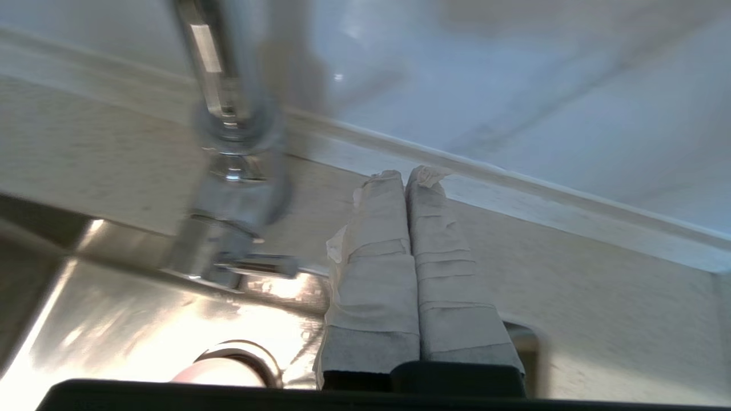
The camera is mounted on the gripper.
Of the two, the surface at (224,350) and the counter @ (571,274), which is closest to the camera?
counter @ (571,274)
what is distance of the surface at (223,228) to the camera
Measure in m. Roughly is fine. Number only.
0.19
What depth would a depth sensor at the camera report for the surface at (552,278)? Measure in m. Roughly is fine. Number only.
0.28
